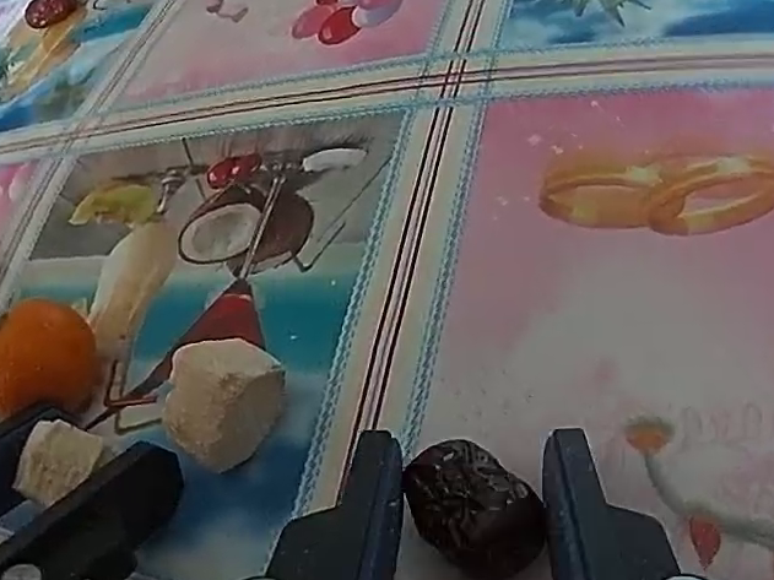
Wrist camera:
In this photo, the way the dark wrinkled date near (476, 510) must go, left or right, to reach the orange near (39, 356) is left.
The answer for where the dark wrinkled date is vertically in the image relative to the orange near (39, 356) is down.
